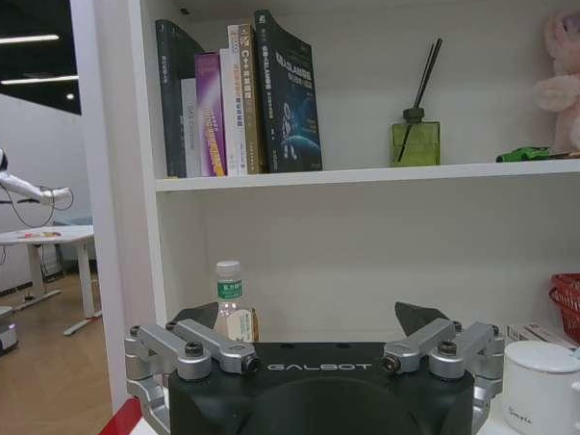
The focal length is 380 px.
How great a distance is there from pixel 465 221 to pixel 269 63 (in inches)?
20.01

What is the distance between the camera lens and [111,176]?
2.775 feet

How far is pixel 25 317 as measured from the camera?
3373 mm

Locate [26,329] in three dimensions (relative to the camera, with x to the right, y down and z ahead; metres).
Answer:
(-2.171, 0.924, 3.069)

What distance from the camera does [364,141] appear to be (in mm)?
789

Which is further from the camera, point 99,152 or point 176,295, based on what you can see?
point 99,152

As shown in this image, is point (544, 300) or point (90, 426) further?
point (90, 426)

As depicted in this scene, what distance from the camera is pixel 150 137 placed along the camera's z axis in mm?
582

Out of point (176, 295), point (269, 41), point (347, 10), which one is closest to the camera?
point (269, 41)

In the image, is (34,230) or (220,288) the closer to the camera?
(220,288)

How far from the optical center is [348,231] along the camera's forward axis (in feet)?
2.667

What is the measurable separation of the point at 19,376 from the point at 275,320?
2.287 meters

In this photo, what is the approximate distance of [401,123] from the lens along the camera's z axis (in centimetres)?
74.6

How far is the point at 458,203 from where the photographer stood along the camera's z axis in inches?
31.04

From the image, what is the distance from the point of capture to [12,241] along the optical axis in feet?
9.821

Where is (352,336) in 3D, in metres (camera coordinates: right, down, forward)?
(0.138, 0.263, 0.831)

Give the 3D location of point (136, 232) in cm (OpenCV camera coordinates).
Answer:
(-34.9, 3.4, 85.5)

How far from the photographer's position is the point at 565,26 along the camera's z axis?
69.3cm

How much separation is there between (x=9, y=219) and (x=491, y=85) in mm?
4868

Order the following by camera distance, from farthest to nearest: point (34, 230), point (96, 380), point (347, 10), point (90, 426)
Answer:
point (34, 230), point (96, 380), point (90, 426), point (347, 10)

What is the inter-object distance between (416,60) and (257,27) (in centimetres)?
38.9

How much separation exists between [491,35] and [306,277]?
0.616 metres

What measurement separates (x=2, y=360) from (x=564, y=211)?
3.210m
